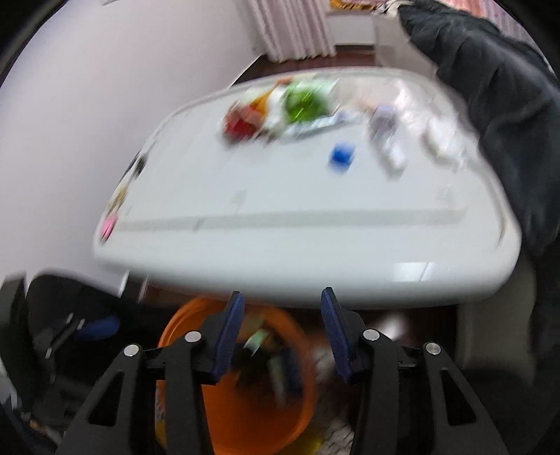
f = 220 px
Estimate the distance between the camera and the spot at pixel (258, 374). Approximately 0.390 m.
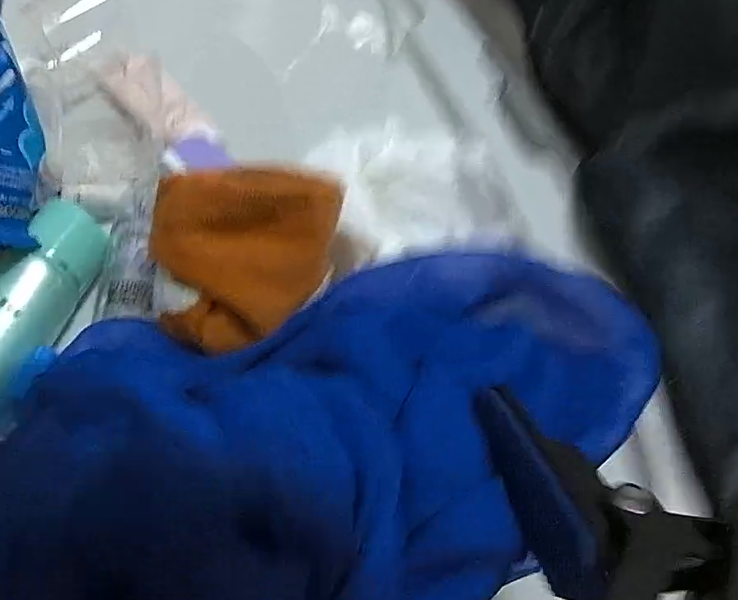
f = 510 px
Estimate the distance between the camera and the spot at pixel (539, 94). Approximately 0.259 m.
